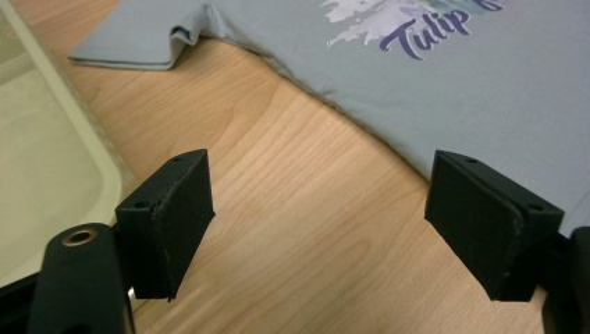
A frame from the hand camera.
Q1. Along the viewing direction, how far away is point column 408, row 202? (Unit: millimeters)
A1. 167 millimeters

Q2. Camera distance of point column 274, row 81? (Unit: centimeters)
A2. 22.7 centimeters

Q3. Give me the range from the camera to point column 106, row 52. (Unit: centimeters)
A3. 26.5 centimeters

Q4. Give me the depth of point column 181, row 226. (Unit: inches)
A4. 3.1 inches

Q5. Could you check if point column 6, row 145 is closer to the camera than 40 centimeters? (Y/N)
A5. Y

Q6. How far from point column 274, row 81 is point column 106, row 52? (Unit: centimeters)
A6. 16.1 centimeters

